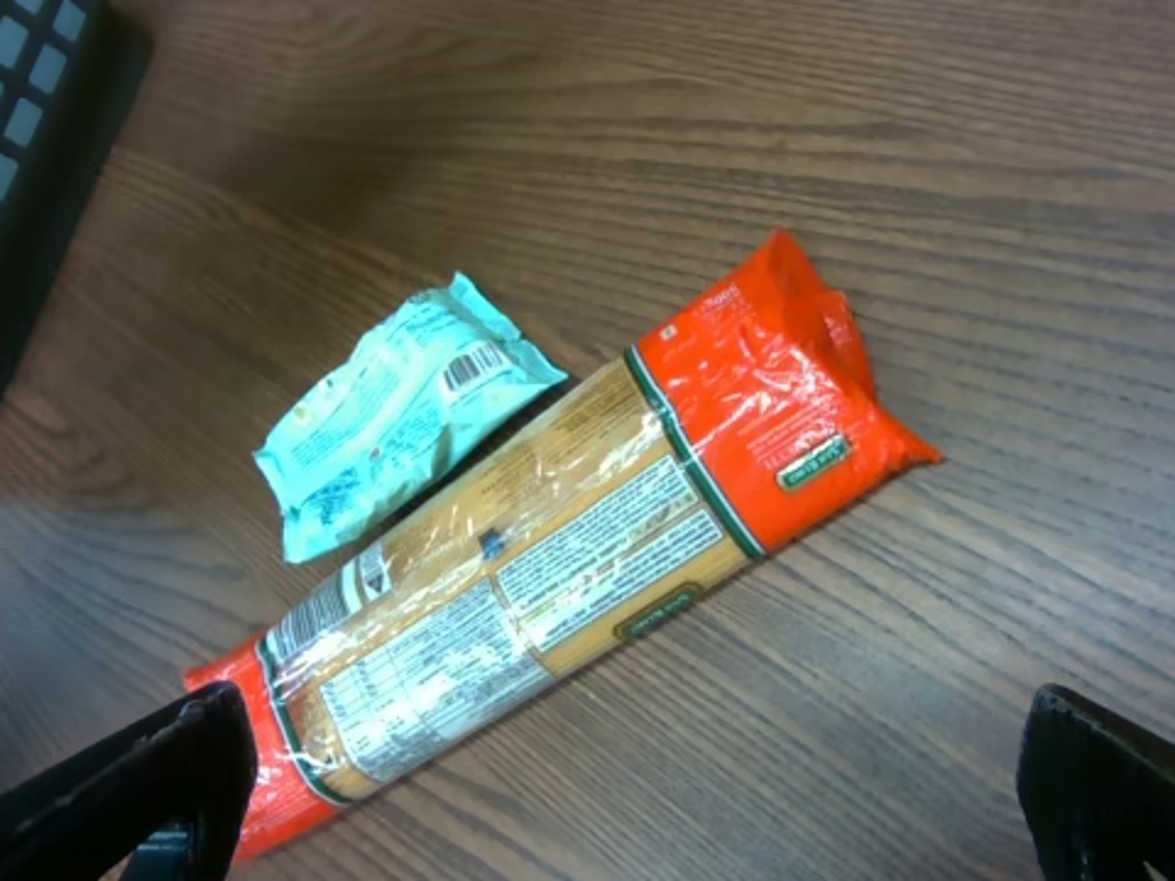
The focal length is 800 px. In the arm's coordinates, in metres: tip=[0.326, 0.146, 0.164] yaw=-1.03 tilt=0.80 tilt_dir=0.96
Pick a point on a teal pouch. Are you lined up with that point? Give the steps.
Teal pouch: at (446, 370)
Going straight down, the gripper lands at: (847, 693)
Error right in the image ≈ -0.143 m
Error up in the image ≈ 0.120 m
Image right, in the arm's axes = (cos(yaw), sin(yaw)) = (cos(-1.03), sin(-1.03)) = (0.515, -0.857)
Image up, in the arm's axes = (-sin(yaw), cos(yaw)) = (0.857, 0.515)
Move = error right × image right + error up × image up = -0.143 × (0.515, -0.857) + 0.120 × (0.857, 0.515) = (0.029, 0.184) m
Goal = tip + move = (0.326, 0.146) + (0.029, 0.184) = (0.355, 0.330) m
Distance to move = √(0.029² + 0.184²) = 0.186 m
Lined up (within 0.02 m)? 0.186 ≥ 0.02, so no
